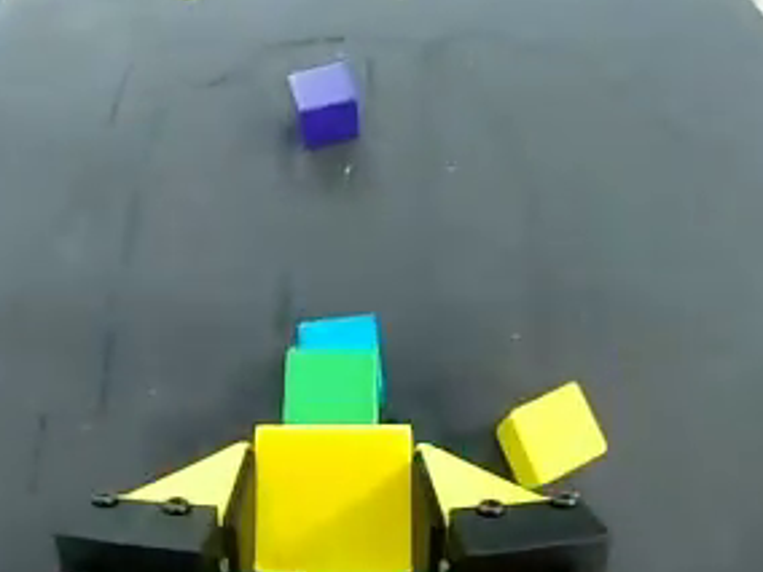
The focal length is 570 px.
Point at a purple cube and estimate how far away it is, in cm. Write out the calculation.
Location: (326, 103)
Edge pixels: (319, 68), (333, 139)
Span in the image = √((333 − 319)² + (139 − 68)²) = 72 px
Physical span ≈ 3.9 cm
Distance from the camera = focal length × physical span ÷ span in the image = 570 × 3.9 ÷ 72 = 30.9 cm
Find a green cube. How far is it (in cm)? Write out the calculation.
Location: (326, 385)
Edge pixels: (286, 386), (377, 386)
Span in the image = 377 − 286 = 91 px
Physical span ≈ 3.0 cm
Distance from the camera = focal length × physical span ÷ span in the image = 570 × 3.0 ÷ 91 = 18.8 cm
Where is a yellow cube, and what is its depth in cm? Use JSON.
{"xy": [334, 492], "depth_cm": 10.2}
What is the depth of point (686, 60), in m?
0.326
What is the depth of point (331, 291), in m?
0.262
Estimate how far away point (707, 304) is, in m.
0.238
